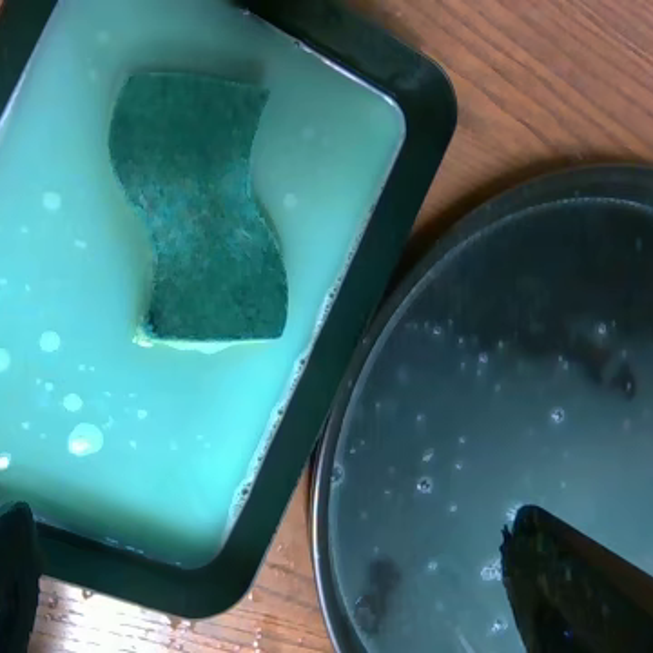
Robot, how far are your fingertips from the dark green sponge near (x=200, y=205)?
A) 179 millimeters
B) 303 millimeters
A)
